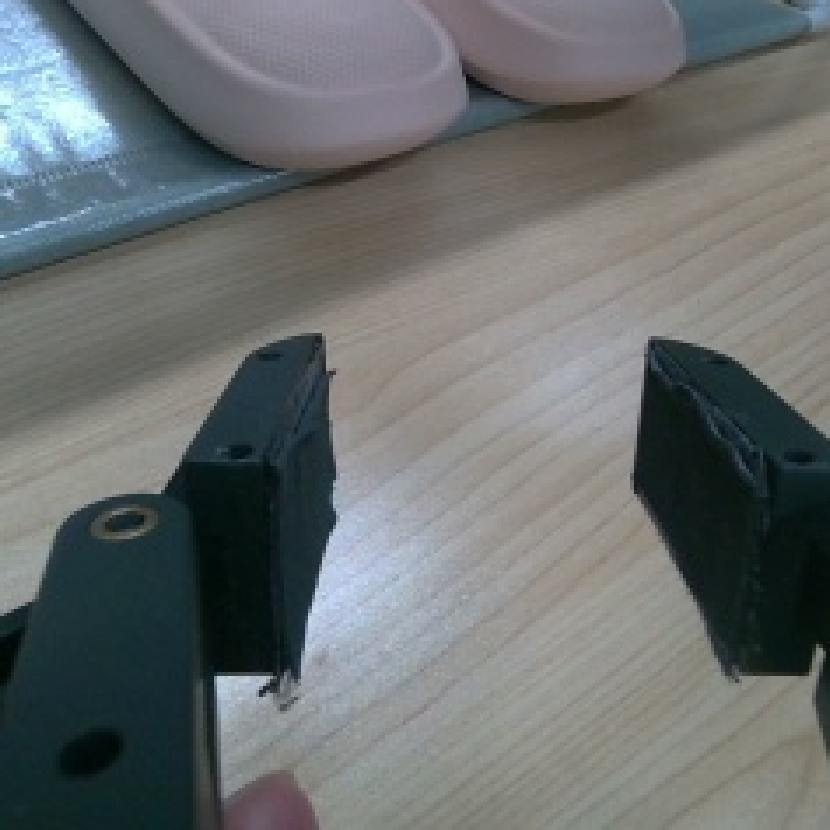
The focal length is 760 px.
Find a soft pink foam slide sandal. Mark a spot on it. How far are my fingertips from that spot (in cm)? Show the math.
Where the fingertips would meet: at (505, 423), depth ≈ 11.2 cm
Soft pink foam slide sandal: at (309, 75), depth ≈ 20.4 cm
Ahead = object depth - fingertip depth = 20.4 - 11.2 = 9.2 cm
Right of the fingertips ≈ -4.4 cm
Down from the fingertips ≈ -9.2 cm
Distance = √(ahead² + right² + down²) = √(9.2² + (-4.4)² + (-9.2)²) = 13.7 cm
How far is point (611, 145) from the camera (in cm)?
28.3
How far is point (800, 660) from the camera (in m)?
0.083
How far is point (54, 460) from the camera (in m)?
0.168
